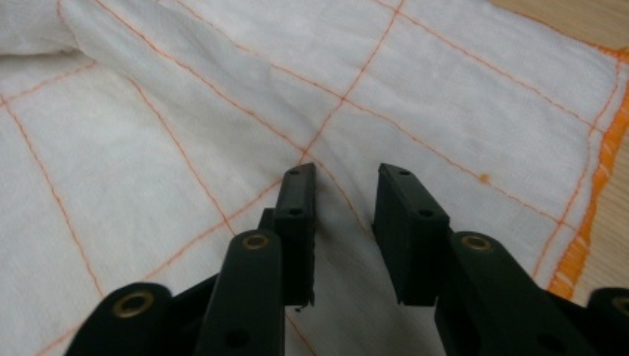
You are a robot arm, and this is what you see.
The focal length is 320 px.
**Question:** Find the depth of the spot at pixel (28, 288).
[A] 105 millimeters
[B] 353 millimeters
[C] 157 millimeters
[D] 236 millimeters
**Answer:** A

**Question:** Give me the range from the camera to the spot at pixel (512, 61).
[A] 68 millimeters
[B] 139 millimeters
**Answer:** B

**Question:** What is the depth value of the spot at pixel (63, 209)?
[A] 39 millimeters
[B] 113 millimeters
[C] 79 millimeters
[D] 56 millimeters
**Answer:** B

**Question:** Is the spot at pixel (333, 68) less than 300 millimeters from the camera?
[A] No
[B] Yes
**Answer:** B

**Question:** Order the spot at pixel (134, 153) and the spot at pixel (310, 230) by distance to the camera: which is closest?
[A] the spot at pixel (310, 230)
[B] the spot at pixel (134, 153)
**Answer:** A

